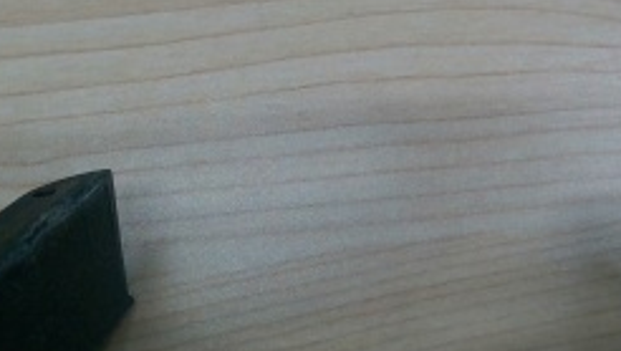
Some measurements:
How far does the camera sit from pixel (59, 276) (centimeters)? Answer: 7 cm
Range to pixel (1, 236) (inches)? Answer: 3 in
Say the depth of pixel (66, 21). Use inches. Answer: 5 in
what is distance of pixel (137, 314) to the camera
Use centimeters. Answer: 10 cm
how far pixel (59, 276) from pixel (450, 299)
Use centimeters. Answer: 6 cm
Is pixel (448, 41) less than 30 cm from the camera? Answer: yes
